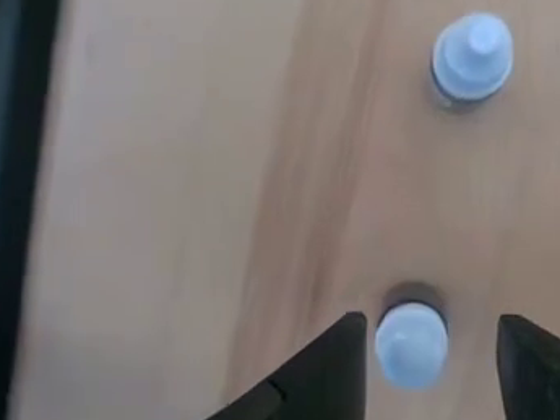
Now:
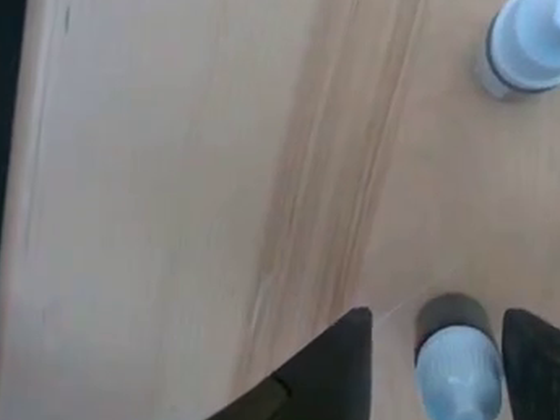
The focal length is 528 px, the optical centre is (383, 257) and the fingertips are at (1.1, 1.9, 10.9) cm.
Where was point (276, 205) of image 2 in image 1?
[265, 210]
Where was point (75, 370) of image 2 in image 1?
[92, 359]
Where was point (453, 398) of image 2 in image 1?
[401, 353]
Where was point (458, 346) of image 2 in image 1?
[414, 319]
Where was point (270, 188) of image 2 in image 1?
[260, 195]
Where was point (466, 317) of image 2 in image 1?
[422, 298]
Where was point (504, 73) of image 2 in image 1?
[444, 87]
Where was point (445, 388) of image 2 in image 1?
[395, 345]
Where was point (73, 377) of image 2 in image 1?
[90, 365]
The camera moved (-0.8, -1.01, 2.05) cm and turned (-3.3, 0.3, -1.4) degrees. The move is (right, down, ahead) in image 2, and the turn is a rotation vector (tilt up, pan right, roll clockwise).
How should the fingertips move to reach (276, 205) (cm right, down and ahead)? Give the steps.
In image 1: (265, 210)
Lens distortion: small
With the camera's turn undone = (265, 210) rotated by (3.3, -0.3, 1.4) degrees = (263, 176)
Disparity in y = 176 - 205 = -29 px
Pixels from centre = 176 - 257 = -81 px
Depth = (focal length * move down - pixels from centre * move ahead) / disparity = (528 * (-1.01) - (-81) * 2.05) / (-29) = (-533.28 - (-166.05)) / (-29) = -367.23 / (-29) = 12.7 cm
Right of the camera = (x - centre x) * depth / focal length = (276 - 383) * 12.7 / 528 = -2.6 cm
Down from the camera = (y - centre y) * depth / focal length = (205 - 257) * 12.7 / 528 = -1.3 cm
From the fingertips = (right, down, depth) - fingertips = (-2.6, -1.3, 12.7) - (1.1, 1.9, 10.9) = (-3.7, -3.2, 1.8) cm
Would closing now pinch that exact spot? no
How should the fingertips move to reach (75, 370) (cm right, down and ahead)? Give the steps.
In image 1: (92, 359)
Lens distortion: small
With the camera's turn undone = (92, 359) rotated by (3.3, -0.3, 1.4) degrees = (89, 321)
Disparity in y = 321 - 370 = -49 px
Pixels from centre = 321 - 257 = 64 px
Depth = (focal length * move down - pixels from centre * move ahead) / disparity = (528 * (-1.01) - 64 * 2.05) / (-49) = (-533.28 - 131.2) / (-49) = -664.48 / (-49) = 13.6 cm
Right of the camera = (x - centre x) * depth / focal length = (75 - 383) * 13.6 / 528 = -7.9 cm
Down from the camera = (y - centre y) * depth / focal length = (370 - 257) * 13.6 / 528 = 2.9 cm
From the fingertips = (right, down, depth) - fingertips = (-7.9, 2.9, 13.6) - (1.1, 1.9, 10.9) = (-9.0, 1.0, 2.7) cm
Would closing now pinch that exact spot? no
